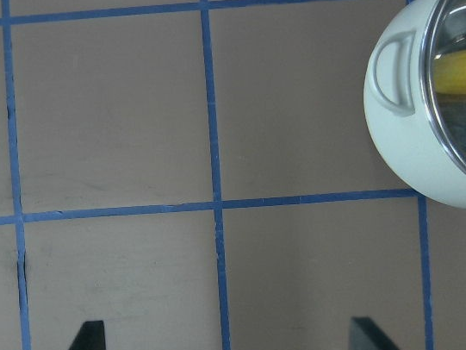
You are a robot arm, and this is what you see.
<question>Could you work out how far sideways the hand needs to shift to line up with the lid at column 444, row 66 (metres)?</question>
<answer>Right 0.233 metres.</answer>
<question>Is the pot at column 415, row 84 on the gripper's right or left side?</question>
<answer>Right.</answer>
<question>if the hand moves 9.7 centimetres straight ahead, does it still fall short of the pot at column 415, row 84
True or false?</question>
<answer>True.</answer>
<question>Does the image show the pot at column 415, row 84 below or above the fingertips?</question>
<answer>Above.</answer>
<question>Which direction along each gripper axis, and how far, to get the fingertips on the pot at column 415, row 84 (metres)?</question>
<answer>Right 0.178 metres / up 0.124 metres / forward 0.193 metres.</answer>
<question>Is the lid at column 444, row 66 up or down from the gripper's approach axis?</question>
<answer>Up.</answer>
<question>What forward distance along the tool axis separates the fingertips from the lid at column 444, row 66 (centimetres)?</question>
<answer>Around 24.3 centimetres.</answer>
